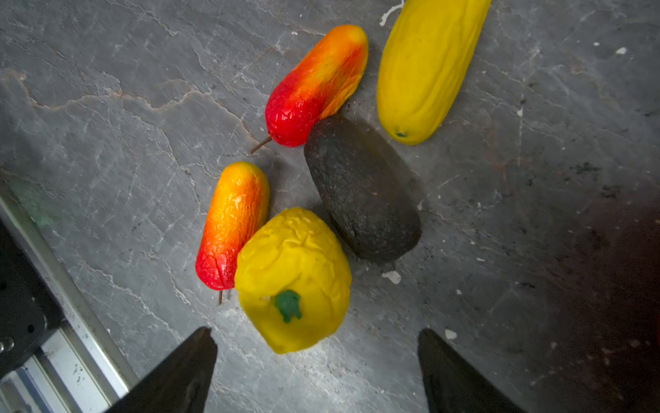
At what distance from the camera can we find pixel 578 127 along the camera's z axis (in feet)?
0.517

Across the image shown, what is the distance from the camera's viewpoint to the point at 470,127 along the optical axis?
6.46 inches

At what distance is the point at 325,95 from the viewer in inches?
5.74

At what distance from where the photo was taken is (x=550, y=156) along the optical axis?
0.158m

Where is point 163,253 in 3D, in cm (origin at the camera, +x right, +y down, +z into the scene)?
(-12.2, 3.5, 18.2)

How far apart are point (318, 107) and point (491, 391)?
14.2 cm

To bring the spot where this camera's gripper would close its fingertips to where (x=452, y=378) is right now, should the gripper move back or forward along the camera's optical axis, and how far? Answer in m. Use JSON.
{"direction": "back", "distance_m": 0.024}

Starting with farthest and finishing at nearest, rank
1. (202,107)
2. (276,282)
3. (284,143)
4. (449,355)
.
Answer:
(202,107) → (284,143) → (276,282) → (449,355)

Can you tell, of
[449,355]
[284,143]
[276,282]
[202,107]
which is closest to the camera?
[449,355]

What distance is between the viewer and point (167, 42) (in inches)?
7.63

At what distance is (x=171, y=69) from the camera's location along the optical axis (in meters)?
0.192

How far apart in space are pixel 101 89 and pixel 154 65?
52 millimetres

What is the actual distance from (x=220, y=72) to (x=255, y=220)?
4.72 inches

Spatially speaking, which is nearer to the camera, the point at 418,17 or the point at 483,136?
the point at 418,17

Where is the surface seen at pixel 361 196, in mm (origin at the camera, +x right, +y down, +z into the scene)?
(24, -5, 135)

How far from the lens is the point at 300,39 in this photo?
18.2 centimetres

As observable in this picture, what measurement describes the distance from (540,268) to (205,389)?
203 millimetres

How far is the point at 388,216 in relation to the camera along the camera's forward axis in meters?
0.133

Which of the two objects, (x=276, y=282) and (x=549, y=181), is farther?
(x=549, y=181)

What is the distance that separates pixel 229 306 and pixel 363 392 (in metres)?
0.111

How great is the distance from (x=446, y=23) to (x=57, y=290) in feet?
1.083

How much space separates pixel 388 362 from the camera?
0.160m

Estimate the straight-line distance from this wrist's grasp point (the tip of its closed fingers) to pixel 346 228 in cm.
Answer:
5.9

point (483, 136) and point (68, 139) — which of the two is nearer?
point (483, 136)

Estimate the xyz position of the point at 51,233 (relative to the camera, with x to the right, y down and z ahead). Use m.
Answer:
(-0.225, 0.022, 0.193)

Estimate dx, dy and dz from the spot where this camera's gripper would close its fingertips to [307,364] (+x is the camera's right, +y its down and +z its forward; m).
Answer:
(-0.008, 0.056, 0.071)

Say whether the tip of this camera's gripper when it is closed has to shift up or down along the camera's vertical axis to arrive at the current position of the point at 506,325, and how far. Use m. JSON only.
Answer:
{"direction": "down", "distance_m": 0.024}
